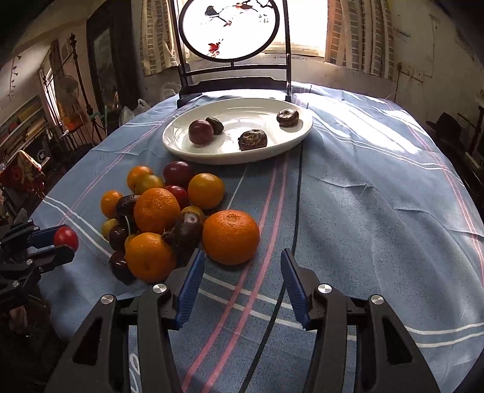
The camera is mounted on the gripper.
Side to side, the width of the large orange is about 1.7 inches.
The large orange has a depth from the camera of 5.1 inches.
The real-world distance between the large orange located at [230, 236] and the blue striped tablecloth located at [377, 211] is approximately 6.3 inches.
The blue striped tablecloth lies at roughly 6.5 inches from the camera.
